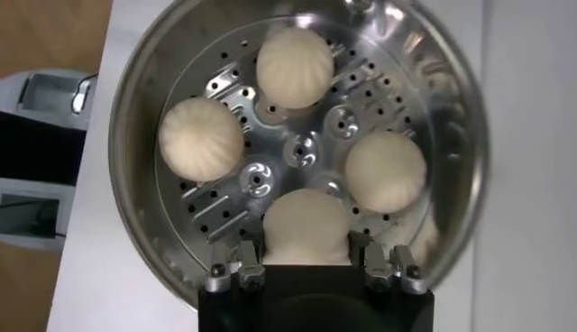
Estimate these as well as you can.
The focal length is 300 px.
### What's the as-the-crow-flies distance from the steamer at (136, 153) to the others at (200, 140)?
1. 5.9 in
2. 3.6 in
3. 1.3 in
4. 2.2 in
4.

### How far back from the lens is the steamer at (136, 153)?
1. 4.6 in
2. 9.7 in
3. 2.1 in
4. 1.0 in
2.

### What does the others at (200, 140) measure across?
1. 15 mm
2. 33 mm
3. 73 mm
3.

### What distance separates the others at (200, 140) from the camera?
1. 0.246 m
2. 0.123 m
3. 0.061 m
1.

